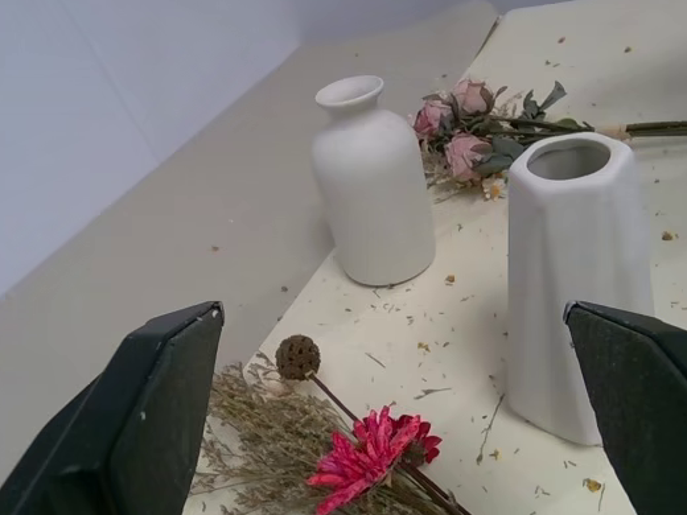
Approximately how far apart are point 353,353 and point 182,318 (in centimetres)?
28.2

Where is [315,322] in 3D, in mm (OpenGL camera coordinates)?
(-22, -51, -400)

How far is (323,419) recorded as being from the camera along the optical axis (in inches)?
12.36

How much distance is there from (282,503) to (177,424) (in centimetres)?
24.3

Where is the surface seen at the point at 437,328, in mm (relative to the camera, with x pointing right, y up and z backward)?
(64, -49, -355)

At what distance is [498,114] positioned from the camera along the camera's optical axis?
1.820ft

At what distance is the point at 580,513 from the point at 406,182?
22.2 cm

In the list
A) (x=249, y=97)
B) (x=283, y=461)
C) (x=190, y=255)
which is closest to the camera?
(x=283, y=461)

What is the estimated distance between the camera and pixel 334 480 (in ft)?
0.787

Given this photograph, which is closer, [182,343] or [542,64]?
[182,343]

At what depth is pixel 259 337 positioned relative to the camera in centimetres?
41.0

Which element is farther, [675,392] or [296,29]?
[296,29]

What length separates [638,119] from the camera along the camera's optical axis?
46.3 cm

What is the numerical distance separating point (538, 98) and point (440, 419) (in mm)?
393

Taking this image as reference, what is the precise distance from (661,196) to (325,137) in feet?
0.815

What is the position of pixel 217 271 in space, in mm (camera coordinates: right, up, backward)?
(-121, -14, -501)

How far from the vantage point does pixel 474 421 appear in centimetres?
29.0

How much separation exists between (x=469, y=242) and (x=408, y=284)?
0.061 m

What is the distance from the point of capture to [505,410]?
29.0 centimetres

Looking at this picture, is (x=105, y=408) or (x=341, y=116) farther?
(x=341, y=116)

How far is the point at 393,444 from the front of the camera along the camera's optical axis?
0.251 metres

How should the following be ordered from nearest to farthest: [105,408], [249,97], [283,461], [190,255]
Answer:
1. [105,408]
2. [283,461]
3. [190,255]
4. [249,97]

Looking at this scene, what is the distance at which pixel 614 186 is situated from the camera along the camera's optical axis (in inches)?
7.61
